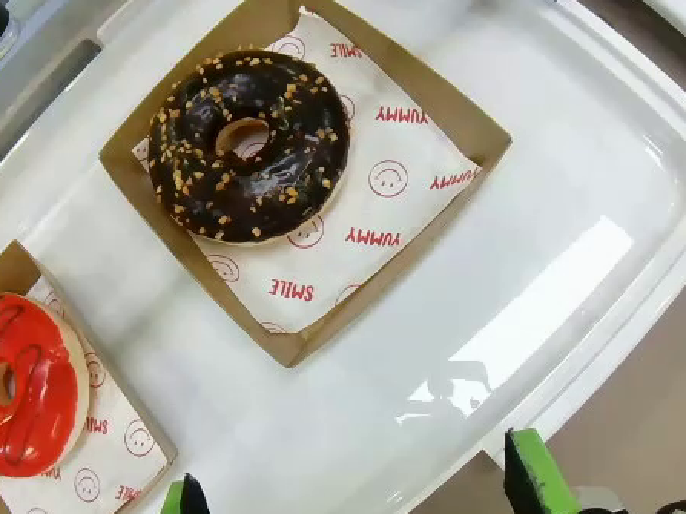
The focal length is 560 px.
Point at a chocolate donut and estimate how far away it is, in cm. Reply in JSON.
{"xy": [229, 198], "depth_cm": 23.8}
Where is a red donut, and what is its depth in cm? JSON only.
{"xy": [8, 338], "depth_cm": 23.6}
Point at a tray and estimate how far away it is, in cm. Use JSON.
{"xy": [603, 207], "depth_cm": 23.1}
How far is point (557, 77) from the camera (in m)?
0.243
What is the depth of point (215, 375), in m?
0.251
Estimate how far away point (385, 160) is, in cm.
25.4
